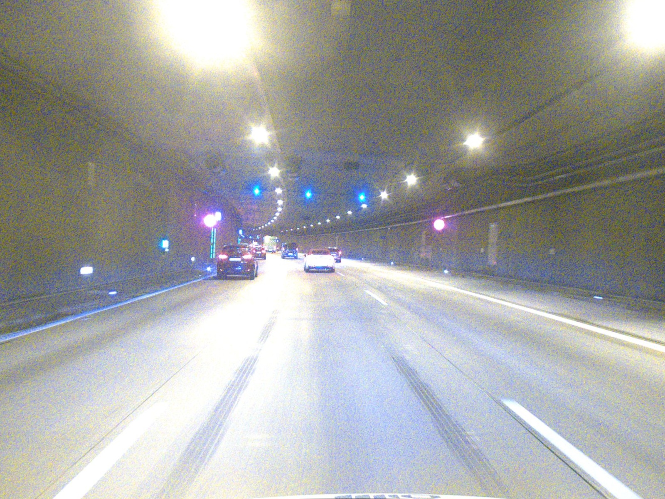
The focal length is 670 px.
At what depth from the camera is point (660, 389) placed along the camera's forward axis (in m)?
7.45

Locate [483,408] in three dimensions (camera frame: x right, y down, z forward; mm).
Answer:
(1455, 1467, 6449)

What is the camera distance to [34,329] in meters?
12.5

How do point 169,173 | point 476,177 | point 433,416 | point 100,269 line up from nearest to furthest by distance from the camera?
point 433,416
point 100,269
point 169,173
point 476,177

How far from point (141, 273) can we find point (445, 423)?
884 inches

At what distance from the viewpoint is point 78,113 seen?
18.4 m

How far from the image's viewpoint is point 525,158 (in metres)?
24.8

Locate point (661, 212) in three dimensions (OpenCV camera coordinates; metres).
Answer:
(9.01, -0.97, 18.10)

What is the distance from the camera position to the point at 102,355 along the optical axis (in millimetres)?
9436

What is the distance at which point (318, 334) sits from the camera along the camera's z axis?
39.5ft

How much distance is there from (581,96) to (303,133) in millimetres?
9696

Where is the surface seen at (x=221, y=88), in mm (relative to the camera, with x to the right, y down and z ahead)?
(-2717, -3771, 16549)

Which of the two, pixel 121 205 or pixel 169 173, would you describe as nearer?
pixel 121 205

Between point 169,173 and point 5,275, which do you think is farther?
point 169,173

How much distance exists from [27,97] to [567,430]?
14081 millimetres

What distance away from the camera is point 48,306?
606 inches

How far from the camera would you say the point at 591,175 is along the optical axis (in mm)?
22828

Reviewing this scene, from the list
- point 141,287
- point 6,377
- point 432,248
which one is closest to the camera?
point 6,377

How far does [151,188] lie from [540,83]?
1807 centimetres

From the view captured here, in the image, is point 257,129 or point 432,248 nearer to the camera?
point 257,129

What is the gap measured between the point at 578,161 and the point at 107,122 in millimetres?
16020

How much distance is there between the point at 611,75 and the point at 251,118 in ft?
35.2

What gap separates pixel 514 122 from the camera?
18.5m
